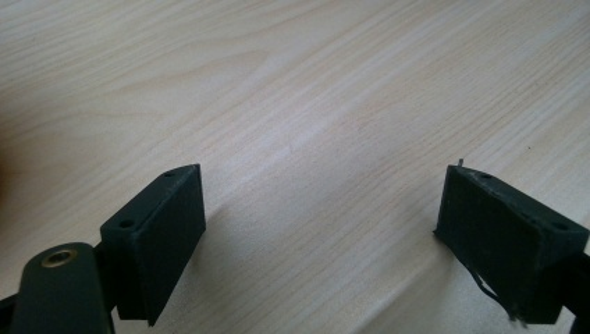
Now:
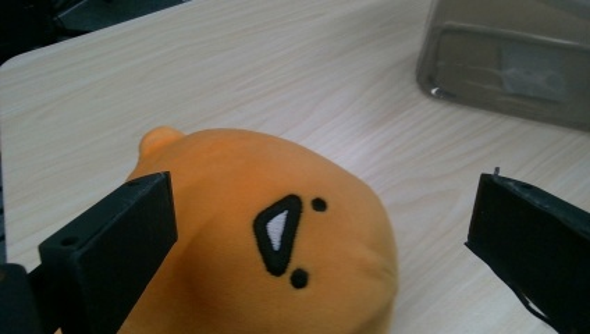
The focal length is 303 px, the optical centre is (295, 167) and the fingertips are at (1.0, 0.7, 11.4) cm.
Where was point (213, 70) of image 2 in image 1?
out of view
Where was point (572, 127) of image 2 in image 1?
out of view
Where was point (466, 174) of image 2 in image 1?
[285, 29]
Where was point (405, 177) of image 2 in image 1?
[188, 41]
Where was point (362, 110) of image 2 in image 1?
out of view
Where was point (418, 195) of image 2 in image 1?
[200, 62]
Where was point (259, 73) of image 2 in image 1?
out of view
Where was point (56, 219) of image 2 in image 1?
out of view
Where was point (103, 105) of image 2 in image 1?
out of view
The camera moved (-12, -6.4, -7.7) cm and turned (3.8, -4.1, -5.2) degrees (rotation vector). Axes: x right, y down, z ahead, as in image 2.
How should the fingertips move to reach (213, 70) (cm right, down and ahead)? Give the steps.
Same point in image 1: out of view, so can't triangulate
Estimated depth ≈ 30.3 cm
Right of the camera = (x - centre x) × depth / focal length = (213 - 295) × 30.3 / 303 = -8.2 cm
Down from the camera = (y - centre y) × depth / focal length = (70 - 167) × 30.3 / 303 = -9.7 cm
Offset = (right, down, depth) - fingertips = (-8.2, -9.7, 30.3) - (1.0, 0.7, 11.4) = (-9.2, -10.4, 18.9) cm
If I closed now, would that point be between the fingertips? no
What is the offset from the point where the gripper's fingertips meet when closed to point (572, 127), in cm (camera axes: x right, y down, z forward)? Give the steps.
Same point in image 1: out of view, so can't triangulate
Estimated depth ≈ 25.3 cm
Right of the camera ≈ 23.4 cm
Down from the camera ≈ -3.4 cm
Offset = (right, down, depth) - fingertips = (23.4, -3.4, 25.3) - (1.0, 0.7, 11.4) = (22.4, -4.1, 13.9) cm
If I closed now, would that point be between the fingertips? no
